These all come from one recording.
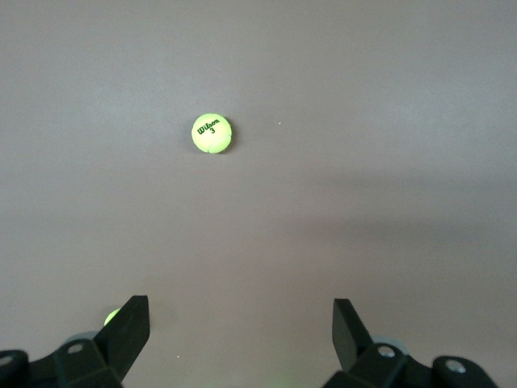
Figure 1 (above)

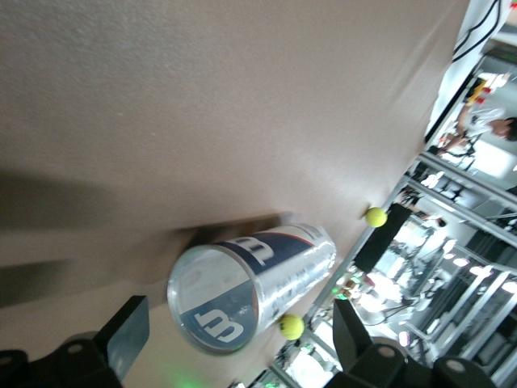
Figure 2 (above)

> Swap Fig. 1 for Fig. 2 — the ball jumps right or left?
right
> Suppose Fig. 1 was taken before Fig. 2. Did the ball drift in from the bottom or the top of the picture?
the top
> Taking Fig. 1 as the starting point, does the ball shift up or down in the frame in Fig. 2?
down
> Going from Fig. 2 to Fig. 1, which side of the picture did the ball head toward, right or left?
left
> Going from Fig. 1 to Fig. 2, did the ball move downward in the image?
yes
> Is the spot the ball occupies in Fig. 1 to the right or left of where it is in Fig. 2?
left
